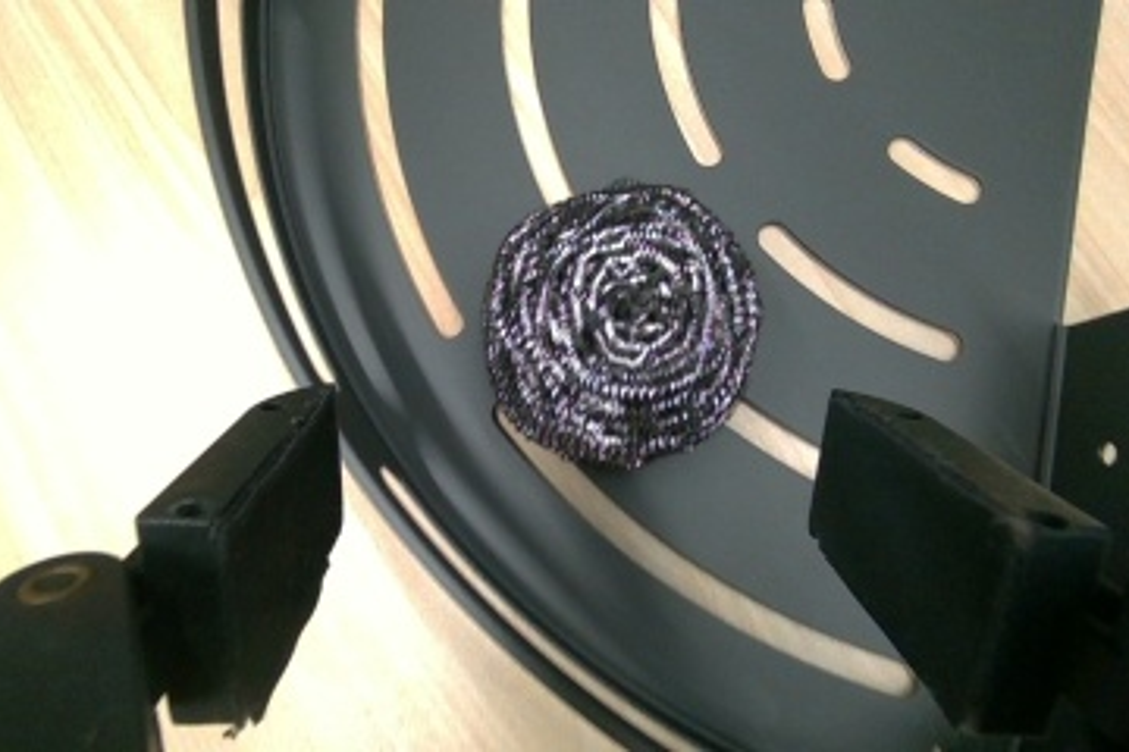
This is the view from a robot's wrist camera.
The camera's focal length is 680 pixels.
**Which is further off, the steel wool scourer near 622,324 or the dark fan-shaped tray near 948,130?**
The dark fan-shaped tray.

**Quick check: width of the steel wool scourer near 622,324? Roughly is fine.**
56 mm.

